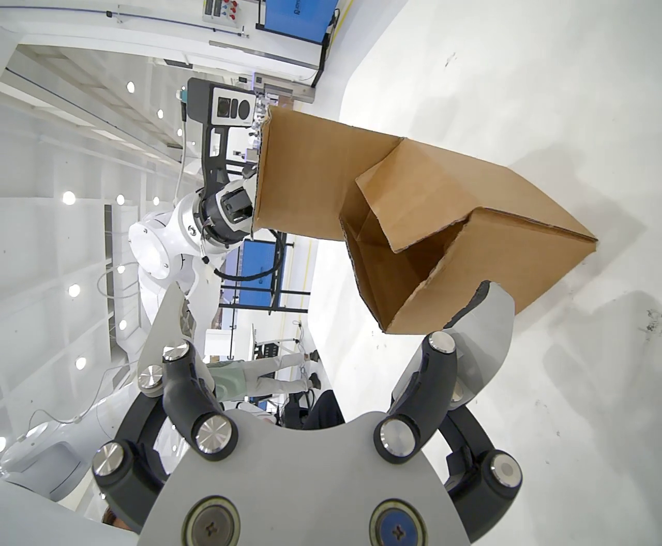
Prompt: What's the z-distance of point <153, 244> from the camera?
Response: Depth: 28.1cm.

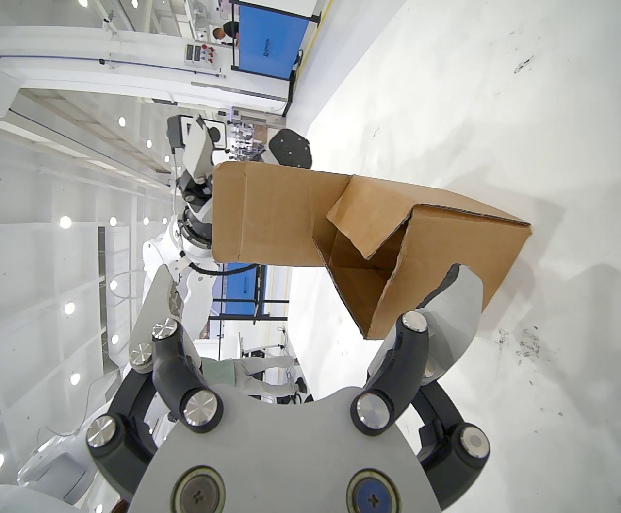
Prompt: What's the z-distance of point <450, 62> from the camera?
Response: Depth: 17.5cm.

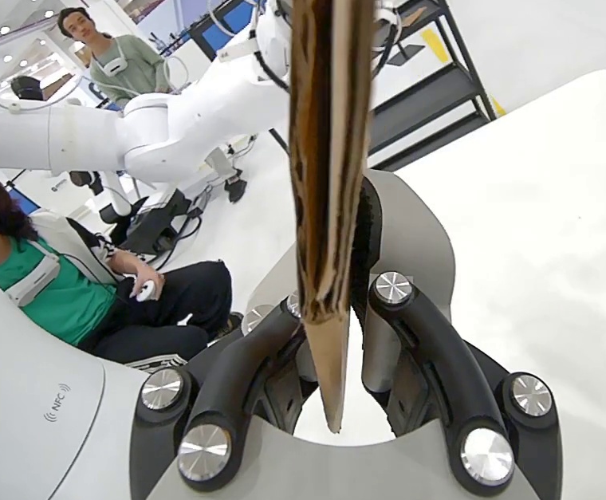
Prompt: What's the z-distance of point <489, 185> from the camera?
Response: Depth: 54.9cm.

